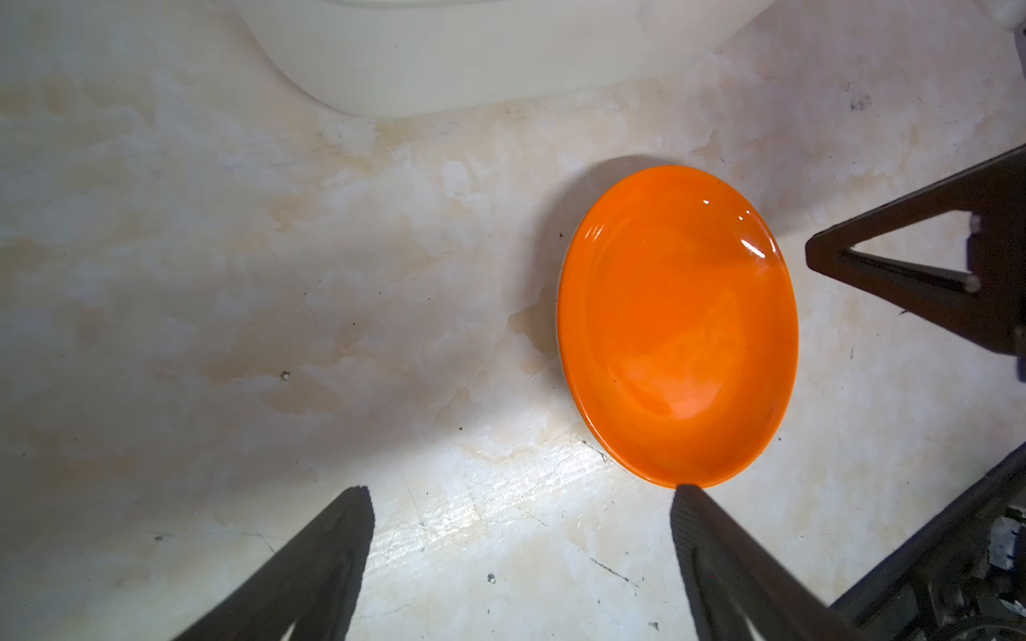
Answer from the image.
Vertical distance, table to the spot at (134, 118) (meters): 0.000
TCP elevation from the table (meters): 0.078
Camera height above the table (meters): 0.171
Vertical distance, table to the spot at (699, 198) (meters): 0.017
